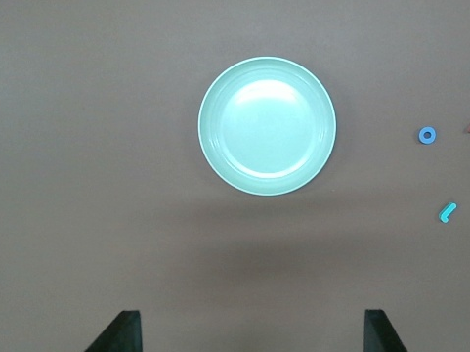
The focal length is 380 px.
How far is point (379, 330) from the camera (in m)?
0.130
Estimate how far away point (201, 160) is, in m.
0.577
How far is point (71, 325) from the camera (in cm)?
62.3
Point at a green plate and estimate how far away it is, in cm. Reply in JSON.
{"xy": [267, 116], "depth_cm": 56.0}
